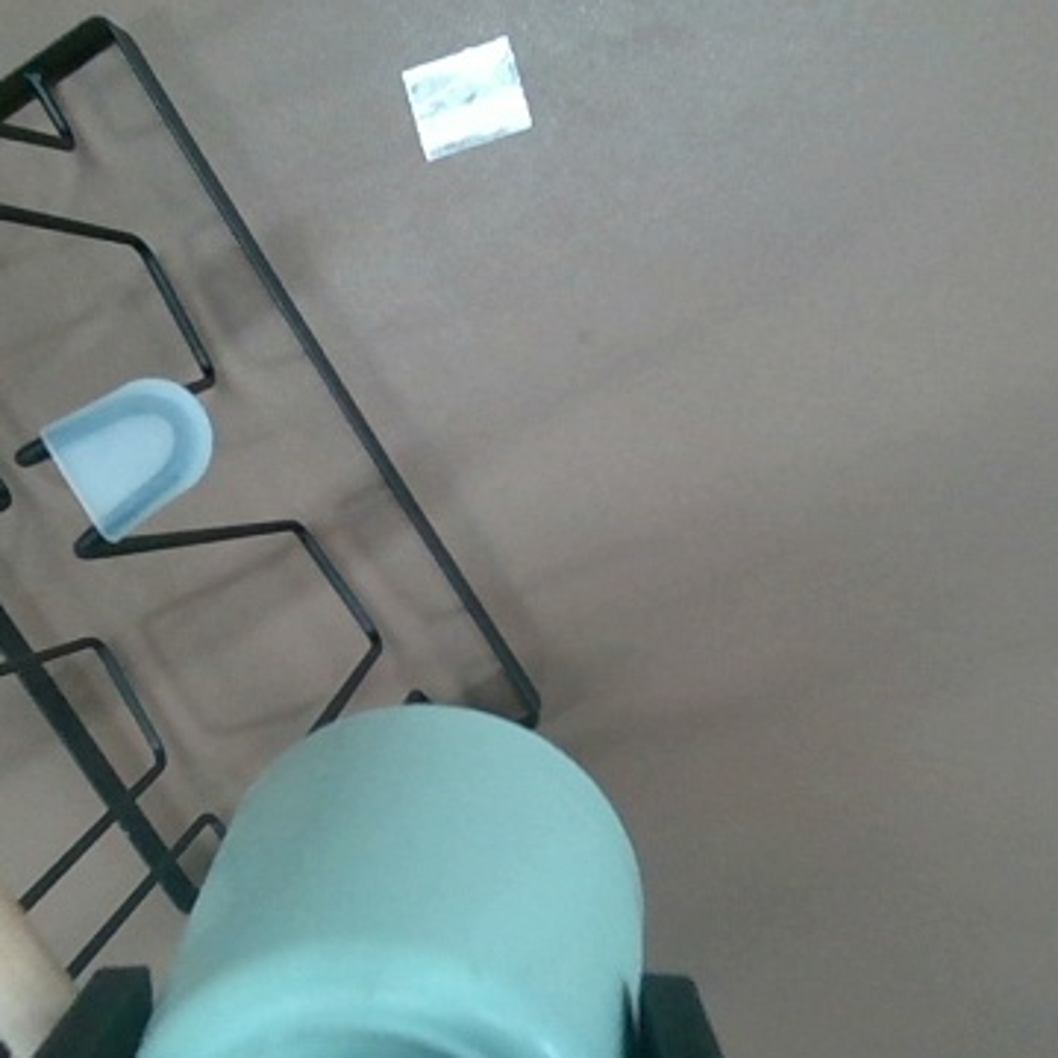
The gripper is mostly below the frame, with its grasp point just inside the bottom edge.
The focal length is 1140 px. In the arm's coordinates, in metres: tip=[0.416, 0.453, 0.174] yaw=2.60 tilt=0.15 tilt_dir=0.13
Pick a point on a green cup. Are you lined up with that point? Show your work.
Green cup: at (383, 1035)
Where the gripper would land: (402, 1023)
Gap right in the image ≈ 0.005 m
Gap up in the image ≈ 0.021 m
Image right, in the arm's axes = (cos(yaw), sin(yaw)) = (cos(2.60), sin(2.60)) = (-0.857, 0.516)
Image up, in the arm's axes = (-sin(yaw), cos(yaw)) = (-0.516, -0.857)
Move = gap right × image right + gap up × image up = 0.005 × (-0.857, 0.516) + 0.021 × (-0.516, -0.857) = (-0.015, -0.015) m
New position = tip + move = (0.416, 0.453) + (-0.015, -0.015) = (0.401, 0.438) m
Distance to move = √((-0.015)² + (-0.015)²) = 0.021 m
Lined up (within 0.02 m)? 0.021 ≥ 0.02, so no
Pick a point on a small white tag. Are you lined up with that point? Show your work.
Small white tag: at (471, 101)
Where the gripper would land: (402, 1023)
Gap right in the image ≈ -0.006 m, ignoring height (the point only appears right of the landing spot because of the viewpoint)
Gap up in the image ≈ 0.163 m
Image right, in the arm's axes = (cos(yaw), sin(yaw)) = (cos(2.60), sin(2.60)) = (-0.857, 0.516)
Image up, in the arm's axes = (-sin(yaw), cos(yaw)) = (-0.516, -0.857)
Move = gap right × image right + gap up × image up = -0.006 × (-0.857, 0.516) + 0.163 × (-0.516, -0.857) = (-0.079, -0.143) m
New position = tip + move = (0.416, 0.453) + (-0.079, -0.143) = (0.337, 0.310) m
Distance to move = √((-0.079)² + (-0.143)²) = 0.163 m
Lined up (within 0.02 m)? 0.163 ≥ 0.02, so no
